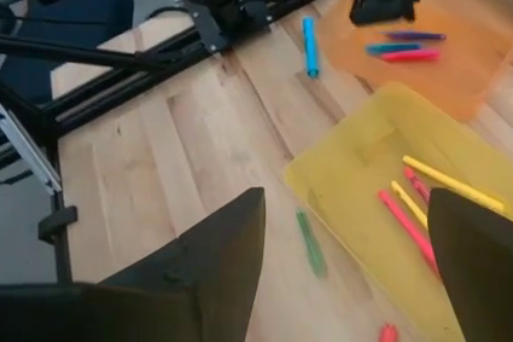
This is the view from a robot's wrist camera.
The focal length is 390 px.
The approach-axis offset between the TCP and the yellow bin @ 336,175 is 36.2 centimeters.
